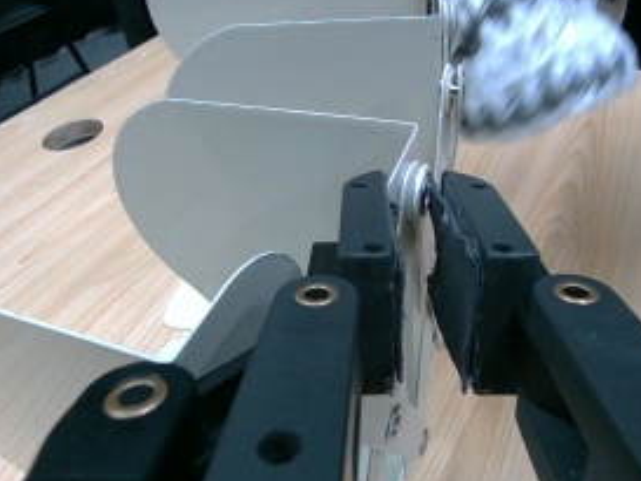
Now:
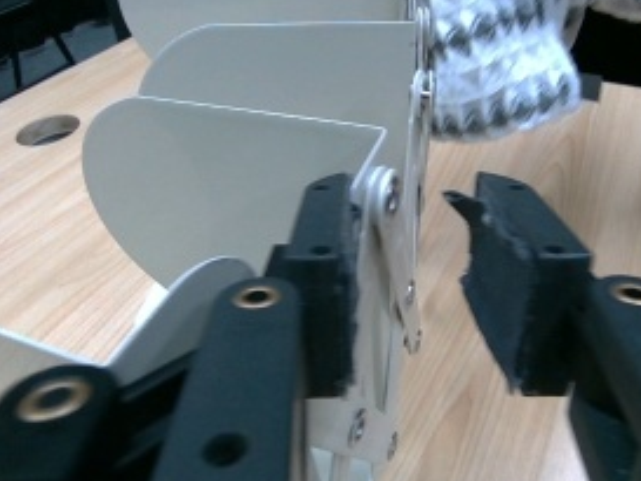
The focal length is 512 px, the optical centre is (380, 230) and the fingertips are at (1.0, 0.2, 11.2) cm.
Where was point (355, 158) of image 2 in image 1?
[388, 155]
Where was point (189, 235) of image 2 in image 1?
[219, 236]
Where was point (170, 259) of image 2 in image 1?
[200, 258]
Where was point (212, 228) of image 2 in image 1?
[243, 229]
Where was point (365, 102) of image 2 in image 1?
[392, 98]
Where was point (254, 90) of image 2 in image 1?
[282, 89]
